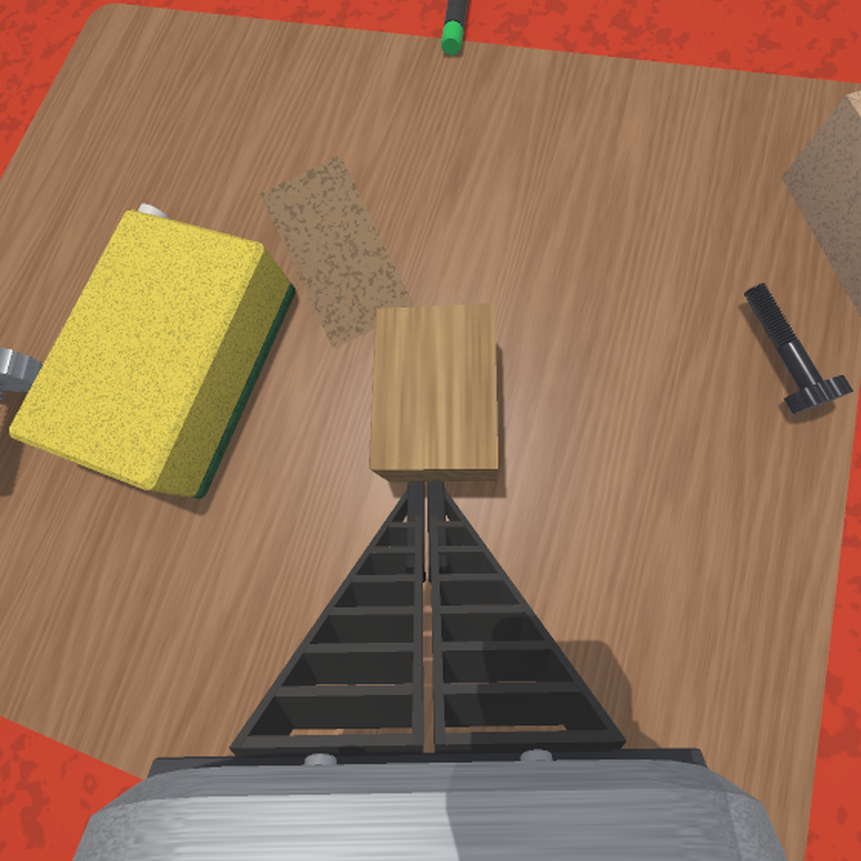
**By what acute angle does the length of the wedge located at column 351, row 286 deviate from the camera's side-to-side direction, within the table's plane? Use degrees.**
Roughly 65 deg.

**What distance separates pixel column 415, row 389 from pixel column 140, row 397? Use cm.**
Roughly 10.5 centimetres.

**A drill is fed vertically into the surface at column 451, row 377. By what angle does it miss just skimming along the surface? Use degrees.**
Roughly 90 deg.

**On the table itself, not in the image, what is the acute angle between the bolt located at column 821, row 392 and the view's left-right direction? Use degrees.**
Roughly 71 deg.

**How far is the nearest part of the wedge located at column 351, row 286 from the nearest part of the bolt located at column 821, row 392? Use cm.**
Roughly 13.4 centimetres.

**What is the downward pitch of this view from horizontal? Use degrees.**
Roughly 75 deg.

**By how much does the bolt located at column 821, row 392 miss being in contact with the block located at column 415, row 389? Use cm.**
Roughly 10.0 centimetres.

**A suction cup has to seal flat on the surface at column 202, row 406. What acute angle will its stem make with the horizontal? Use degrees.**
Roughly 0 deg.

